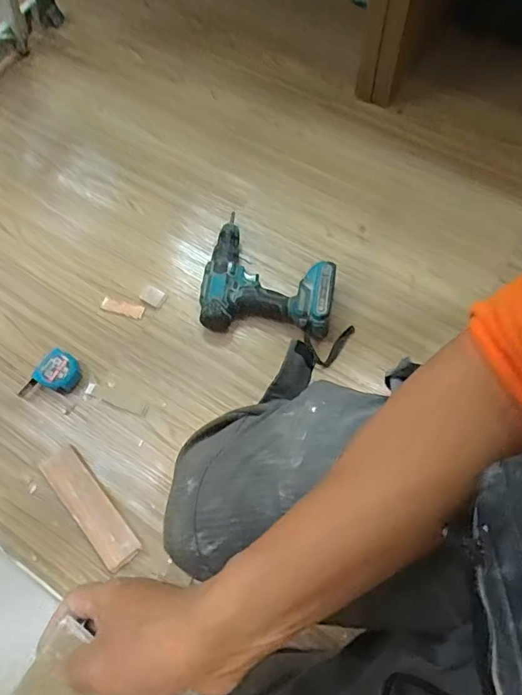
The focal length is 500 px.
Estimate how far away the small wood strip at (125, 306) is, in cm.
85.4
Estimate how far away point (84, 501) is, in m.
0.713
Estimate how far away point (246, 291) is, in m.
0.797
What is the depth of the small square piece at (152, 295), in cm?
86.0
